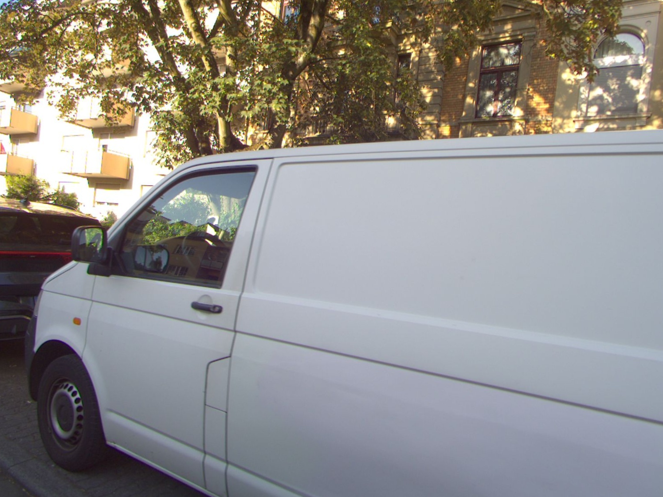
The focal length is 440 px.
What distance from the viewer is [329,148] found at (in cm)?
210

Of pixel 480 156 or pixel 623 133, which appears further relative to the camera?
pixel 480 156

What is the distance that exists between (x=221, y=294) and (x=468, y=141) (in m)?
1.81

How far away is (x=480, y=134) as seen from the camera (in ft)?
4.79

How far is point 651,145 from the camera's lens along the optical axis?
1.24 m

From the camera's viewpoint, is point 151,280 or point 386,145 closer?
point 386,145

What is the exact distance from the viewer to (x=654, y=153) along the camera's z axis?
1282 mm

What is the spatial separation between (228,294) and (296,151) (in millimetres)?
1039

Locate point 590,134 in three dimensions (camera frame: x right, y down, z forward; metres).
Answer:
(0.84, -0.35, 1.42)

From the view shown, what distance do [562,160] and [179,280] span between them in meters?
2.06

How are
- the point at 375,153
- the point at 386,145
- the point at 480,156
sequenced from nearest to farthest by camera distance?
the point at 480,156
the point at 375,153
the point at 386,145

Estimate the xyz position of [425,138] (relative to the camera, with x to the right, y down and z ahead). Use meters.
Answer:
(0.34, -0.39, 1.61)

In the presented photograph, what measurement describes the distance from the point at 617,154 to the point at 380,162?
831 mm

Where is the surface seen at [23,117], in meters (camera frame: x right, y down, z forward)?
(-19.43, -7.94, 28.08)

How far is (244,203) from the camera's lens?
6.60ft

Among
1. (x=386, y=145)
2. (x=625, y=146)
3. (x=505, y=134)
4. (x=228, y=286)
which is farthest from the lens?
(x=228, y=286)

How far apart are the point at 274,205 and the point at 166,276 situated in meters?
0.93

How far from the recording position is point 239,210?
206 cm

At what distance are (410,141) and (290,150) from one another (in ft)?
2.10

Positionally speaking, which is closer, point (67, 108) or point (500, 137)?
point (500, 137)

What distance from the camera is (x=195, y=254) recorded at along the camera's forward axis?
2.55 meters

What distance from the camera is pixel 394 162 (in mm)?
1785

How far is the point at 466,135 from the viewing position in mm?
1495
